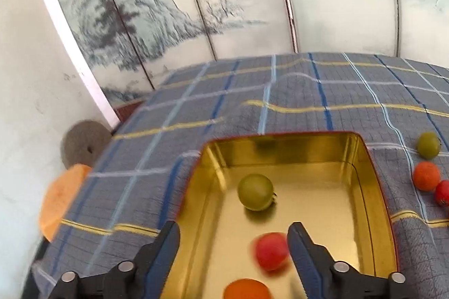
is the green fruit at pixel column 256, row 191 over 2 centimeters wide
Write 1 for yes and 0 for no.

1

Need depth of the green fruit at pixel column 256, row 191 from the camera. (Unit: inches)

Around 7.8 inches.

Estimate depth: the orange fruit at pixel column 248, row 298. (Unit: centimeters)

The camera is 13.3 centimeters from the orange fruit at pixel column 248, row 298.

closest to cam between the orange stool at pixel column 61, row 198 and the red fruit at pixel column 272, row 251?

The red fruit, by the look of it.

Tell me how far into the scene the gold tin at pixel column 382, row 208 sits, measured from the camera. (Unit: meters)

About 0.137 meters.

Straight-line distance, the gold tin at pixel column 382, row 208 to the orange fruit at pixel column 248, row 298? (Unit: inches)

Close to 5.0 inches.

